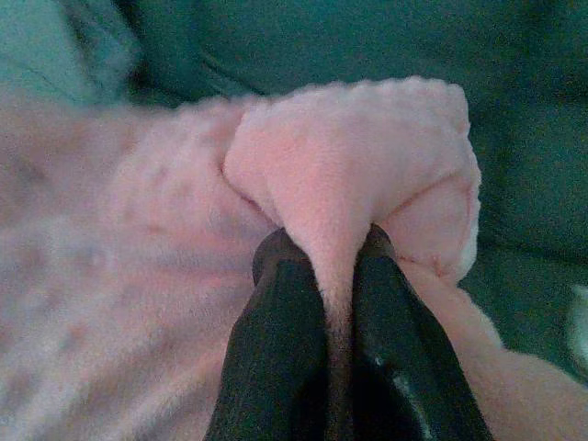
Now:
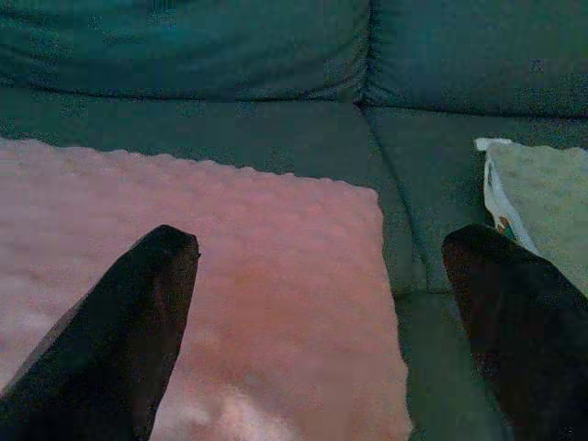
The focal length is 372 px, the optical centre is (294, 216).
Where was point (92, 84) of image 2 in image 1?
hidden
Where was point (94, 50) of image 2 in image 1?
hidden
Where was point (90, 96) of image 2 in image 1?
hidden
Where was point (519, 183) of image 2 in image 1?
out of view
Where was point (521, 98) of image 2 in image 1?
out of view
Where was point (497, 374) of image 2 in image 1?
on the gripper
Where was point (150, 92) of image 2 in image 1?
hidden
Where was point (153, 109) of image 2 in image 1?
hidden
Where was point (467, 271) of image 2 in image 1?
on the gripper
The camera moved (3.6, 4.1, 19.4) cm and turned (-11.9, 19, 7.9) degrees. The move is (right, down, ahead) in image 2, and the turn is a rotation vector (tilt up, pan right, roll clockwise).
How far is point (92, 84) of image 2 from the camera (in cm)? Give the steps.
Same point in image 1: hidden, so can't triangulate
Estimated depth ≈ 38.5 cm
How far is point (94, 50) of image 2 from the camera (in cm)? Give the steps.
Same point in image 1: hidden, so can't triangulate
Estimated depth ≈ 36.9 cm
